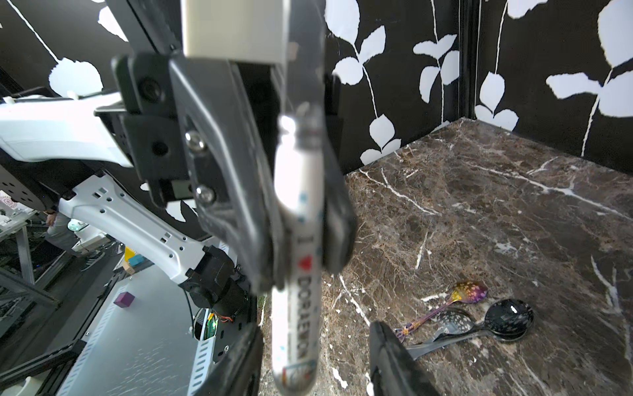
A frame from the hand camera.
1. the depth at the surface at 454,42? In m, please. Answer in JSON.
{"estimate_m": 0.595}
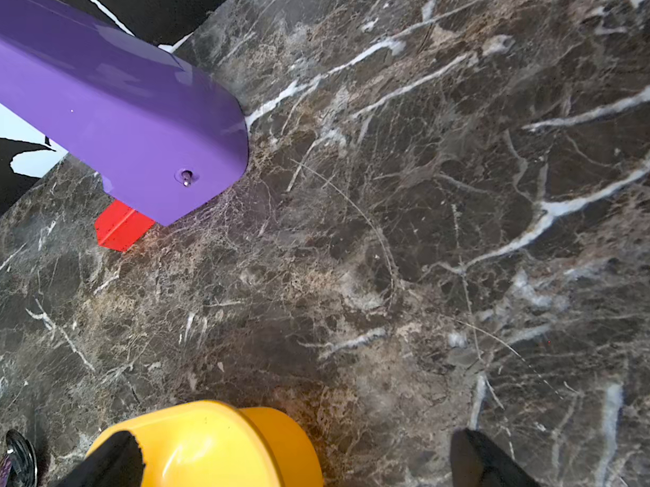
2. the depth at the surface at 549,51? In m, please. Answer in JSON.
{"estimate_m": 0.217}
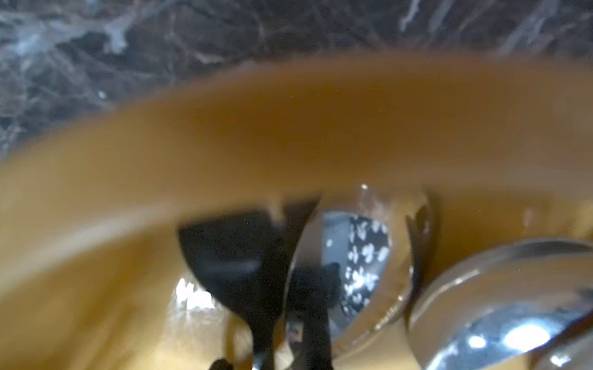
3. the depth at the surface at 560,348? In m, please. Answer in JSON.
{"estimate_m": 0.099}
